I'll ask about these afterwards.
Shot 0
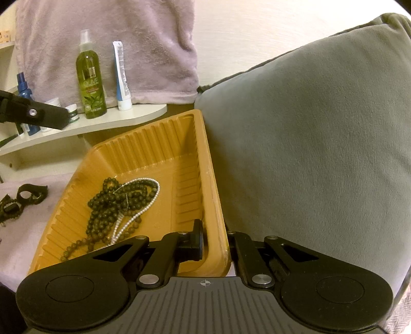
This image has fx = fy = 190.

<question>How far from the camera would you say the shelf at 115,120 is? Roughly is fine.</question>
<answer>285 mm</answer>
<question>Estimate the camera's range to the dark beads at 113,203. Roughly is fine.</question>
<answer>232 mm</answer>
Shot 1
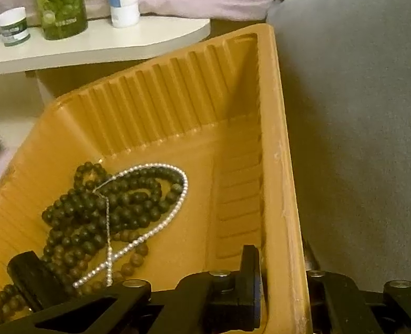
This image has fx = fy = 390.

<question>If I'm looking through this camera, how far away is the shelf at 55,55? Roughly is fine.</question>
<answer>318 mm</answer>
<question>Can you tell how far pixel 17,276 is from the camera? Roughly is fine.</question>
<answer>176 mm</answer>
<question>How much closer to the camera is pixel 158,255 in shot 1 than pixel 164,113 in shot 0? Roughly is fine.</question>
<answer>125 mm</answer>
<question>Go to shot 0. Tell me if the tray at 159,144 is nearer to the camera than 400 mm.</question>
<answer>yes</answer>
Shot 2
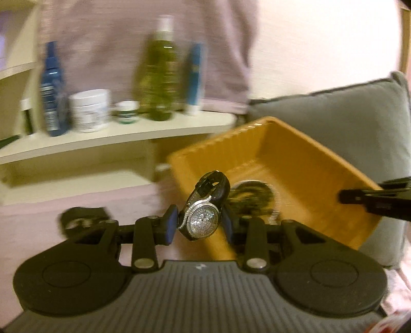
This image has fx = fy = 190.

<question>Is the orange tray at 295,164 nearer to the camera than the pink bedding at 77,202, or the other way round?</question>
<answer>the pink bedding</answer>
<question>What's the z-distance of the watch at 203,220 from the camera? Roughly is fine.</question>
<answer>133 mm</answer>
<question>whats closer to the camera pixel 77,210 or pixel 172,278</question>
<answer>pixel 172,278</answer>
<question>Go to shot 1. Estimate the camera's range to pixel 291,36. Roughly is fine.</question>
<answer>269 mm</answer>
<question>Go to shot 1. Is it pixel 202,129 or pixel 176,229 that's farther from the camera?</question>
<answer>pixel 202,129</answer>
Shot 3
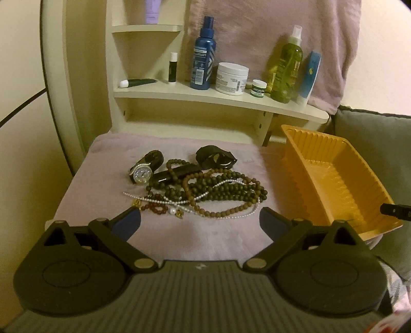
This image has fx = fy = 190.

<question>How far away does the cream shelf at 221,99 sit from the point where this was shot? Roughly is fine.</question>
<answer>335 mm</answer>
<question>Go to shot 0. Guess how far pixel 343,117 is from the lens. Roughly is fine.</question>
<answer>108 mm</answer>
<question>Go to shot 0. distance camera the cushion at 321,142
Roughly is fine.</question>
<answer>124 mm</answer>
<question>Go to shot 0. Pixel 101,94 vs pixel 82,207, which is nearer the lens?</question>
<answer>pixel 82,207</answer>
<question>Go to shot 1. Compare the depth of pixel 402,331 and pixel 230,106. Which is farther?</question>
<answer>pixel 230,106</answer>
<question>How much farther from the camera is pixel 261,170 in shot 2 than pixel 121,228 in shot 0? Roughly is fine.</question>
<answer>120 mm</answer>
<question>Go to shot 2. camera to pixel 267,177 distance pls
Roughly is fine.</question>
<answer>316 mm</answer>
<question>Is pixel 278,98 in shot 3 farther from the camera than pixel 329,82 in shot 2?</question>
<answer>no</answer>
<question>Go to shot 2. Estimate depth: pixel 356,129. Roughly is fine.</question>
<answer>232 mm</answer>
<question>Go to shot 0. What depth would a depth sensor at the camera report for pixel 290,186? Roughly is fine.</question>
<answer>146 mm</answer>
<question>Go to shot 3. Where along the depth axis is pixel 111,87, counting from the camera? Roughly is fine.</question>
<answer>308 mm</answer>
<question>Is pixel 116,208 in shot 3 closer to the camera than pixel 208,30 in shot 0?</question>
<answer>yes</answer>
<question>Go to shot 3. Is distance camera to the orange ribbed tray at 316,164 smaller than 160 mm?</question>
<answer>no</answer>
